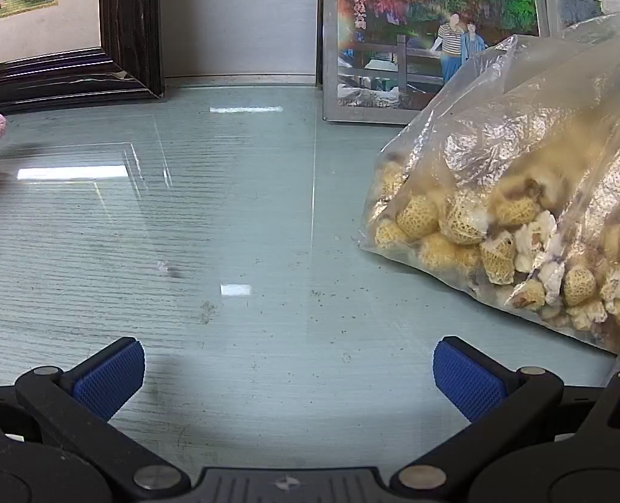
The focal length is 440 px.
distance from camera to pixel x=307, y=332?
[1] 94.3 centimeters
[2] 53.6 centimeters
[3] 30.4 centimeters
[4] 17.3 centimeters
[4] 17.3 centimeters
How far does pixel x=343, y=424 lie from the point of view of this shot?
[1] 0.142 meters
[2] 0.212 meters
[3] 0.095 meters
[1] 0.142 meters
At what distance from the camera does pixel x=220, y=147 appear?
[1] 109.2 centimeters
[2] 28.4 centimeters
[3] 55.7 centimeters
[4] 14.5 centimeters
[2] 28.4 centimeters
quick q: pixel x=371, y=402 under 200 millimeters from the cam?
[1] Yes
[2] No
[1] Yes
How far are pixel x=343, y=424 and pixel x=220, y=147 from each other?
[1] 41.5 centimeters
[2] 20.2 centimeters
[2] 20.2 centimeters
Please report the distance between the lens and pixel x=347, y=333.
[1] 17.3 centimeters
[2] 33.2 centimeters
[1] 17.3 centimeters
